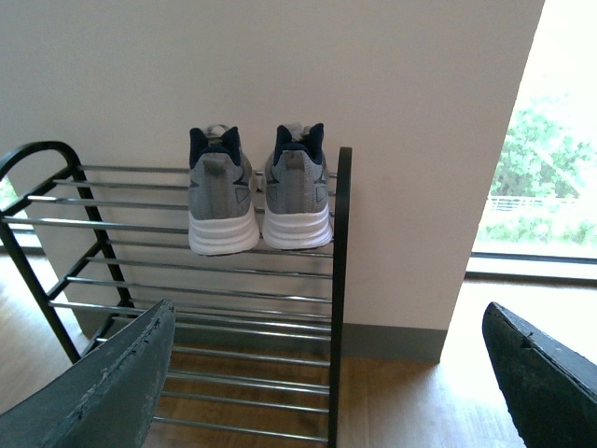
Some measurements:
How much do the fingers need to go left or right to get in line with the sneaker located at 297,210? left: 0.011 m
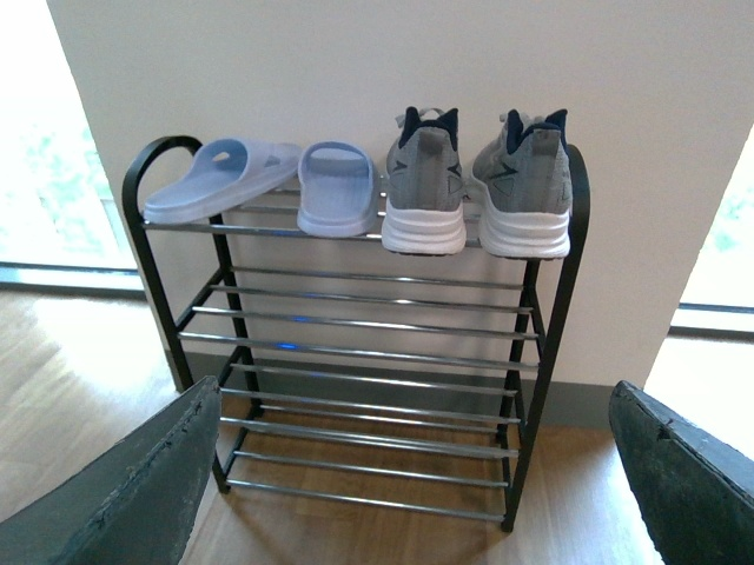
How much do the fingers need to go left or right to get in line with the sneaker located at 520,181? right: 0.115 m
